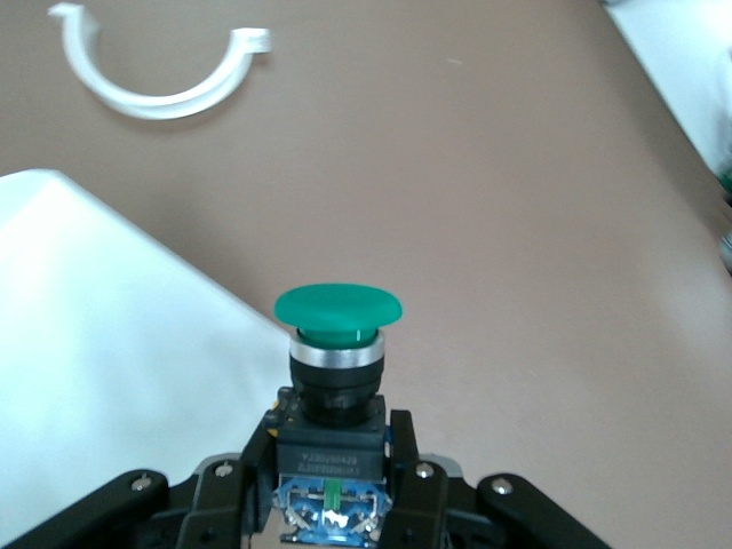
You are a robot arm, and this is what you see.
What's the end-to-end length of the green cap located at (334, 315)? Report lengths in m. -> I make the green cap located at (334, 315) about 0.038 m.
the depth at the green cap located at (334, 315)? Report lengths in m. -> I'd say 0.130 m.
